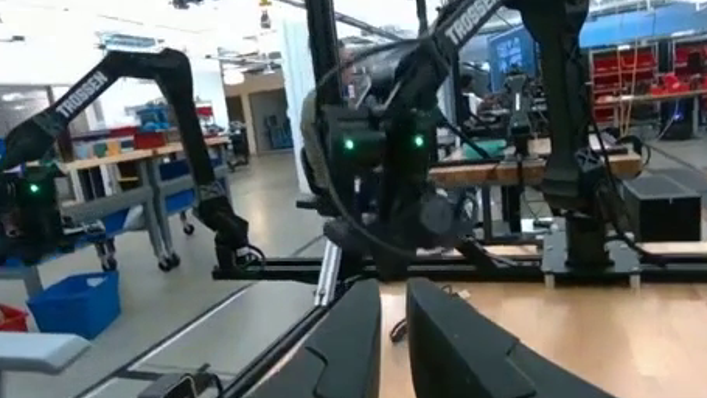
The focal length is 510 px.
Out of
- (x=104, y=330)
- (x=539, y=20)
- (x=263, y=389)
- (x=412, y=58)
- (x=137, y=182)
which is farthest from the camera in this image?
(x=137, y=182)

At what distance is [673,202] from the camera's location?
2.265 m

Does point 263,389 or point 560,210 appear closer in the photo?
point 263,389

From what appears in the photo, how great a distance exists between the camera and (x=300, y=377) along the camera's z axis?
0.063m

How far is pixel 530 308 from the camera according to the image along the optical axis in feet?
2.098

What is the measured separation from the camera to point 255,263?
3.039 ft

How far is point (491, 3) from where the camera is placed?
0.578 meters

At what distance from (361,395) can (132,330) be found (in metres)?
3.294

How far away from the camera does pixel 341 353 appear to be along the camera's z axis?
0.069 m

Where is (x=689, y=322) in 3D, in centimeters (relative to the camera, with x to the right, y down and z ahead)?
(37.8, 13.9, 55.3)

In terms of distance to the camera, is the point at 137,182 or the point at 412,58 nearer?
the point at 412,58

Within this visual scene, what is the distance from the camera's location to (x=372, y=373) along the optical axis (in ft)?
0.235

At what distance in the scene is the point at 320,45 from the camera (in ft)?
2.579

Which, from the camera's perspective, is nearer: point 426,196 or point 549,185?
point 426,196

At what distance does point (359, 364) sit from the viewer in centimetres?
6.6

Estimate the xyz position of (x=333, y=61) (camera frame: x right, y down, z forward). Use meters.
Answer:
(-0.032, -0.216, 0.790)

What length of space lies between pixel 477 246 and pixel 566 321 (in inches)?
8.14

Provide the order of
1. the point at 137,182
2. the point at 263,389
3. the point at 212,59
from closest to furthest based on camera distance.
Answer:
the point at 263,389
the point at 137,182
the point at 212,59

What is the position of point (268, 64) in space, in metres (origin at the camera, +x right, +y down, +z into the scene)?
(-0.944, -1.481, 5.546)

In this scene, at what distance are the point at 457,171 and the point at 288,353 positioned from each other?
5.517ft

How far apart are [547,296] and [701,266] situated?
20.6 centimetres

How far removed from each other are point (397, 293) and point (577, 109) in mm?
359

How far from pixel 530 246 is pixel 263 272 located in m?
0.472
